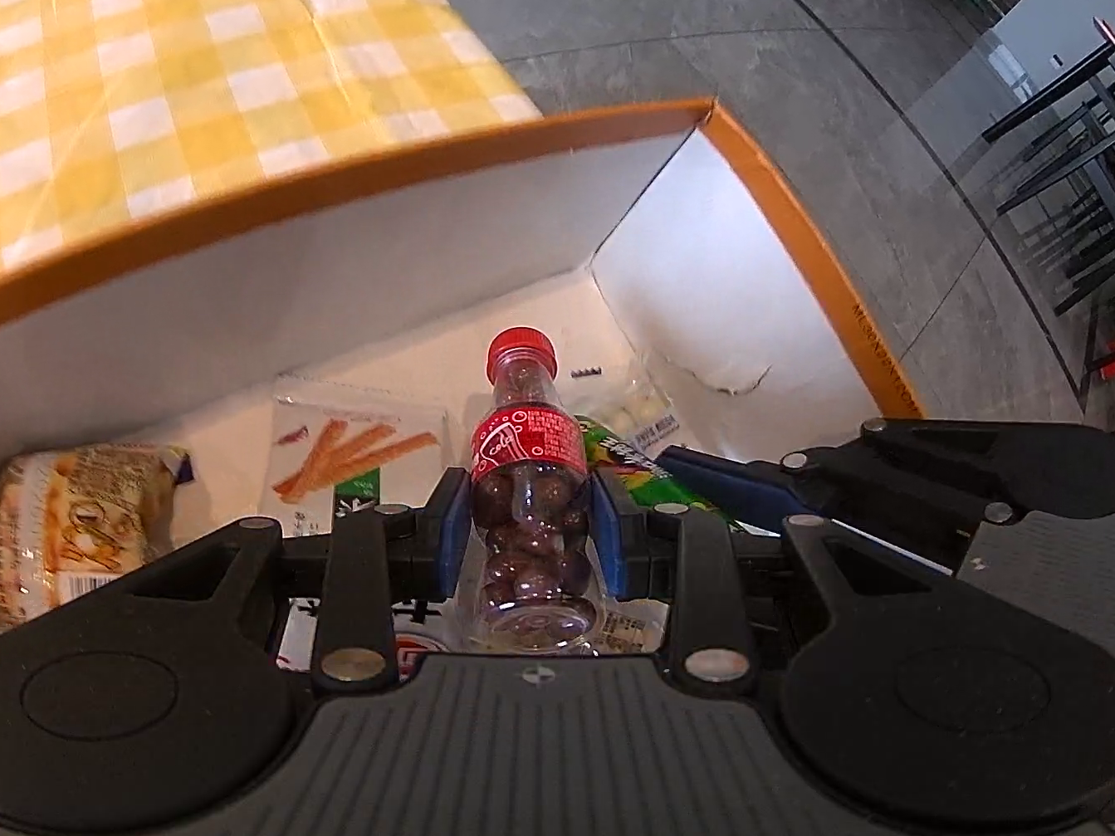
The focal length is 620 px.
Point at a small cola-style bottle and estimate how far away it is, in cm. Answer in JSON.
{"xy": [530, 497], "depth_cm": 12.9}
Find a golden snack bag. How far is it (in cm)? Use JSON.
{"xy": [70, 522], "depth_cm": 12.3}
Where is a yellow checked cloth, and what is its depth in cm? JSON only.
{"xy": [144, 57], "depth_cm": 24.6}
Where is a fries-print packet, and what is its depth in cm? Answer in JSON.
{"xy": [352, 447], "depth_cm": 21.1}
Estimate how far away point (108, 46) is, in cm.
24.1
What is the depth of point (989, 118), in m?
1.92
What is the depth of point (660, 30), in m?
1.16
